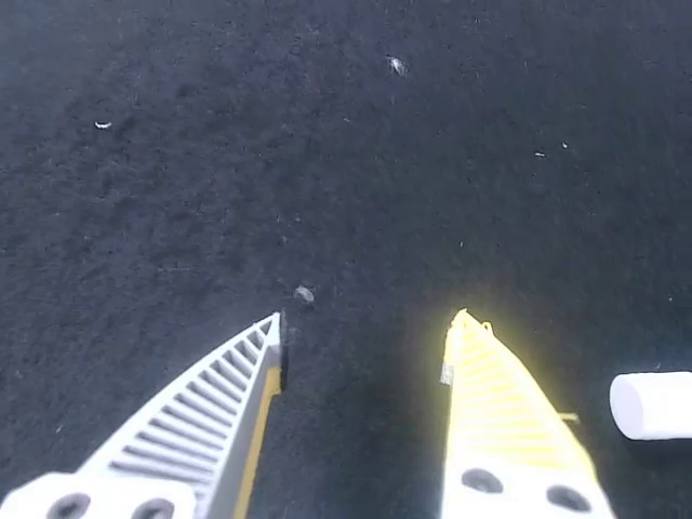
**Which is closest to the camera between the glue stick @ [652, 403] and point [441, 125]?**
glue stick @ [652, 403]

**What is the Euclidean distance between point [441, 125] and the glue stick @ [652, 403], in mm?**
134

**Looking at this photo, is point [587, 333] farther from the camera than point [608, 22]? Answer yes or no.**
no

**With point [96, 492] as zero, what's the depth of point [391, 98], in mm?**
162

**Estimate the distance between the camera and point [440, 428]. Report lengths in mm.**
160

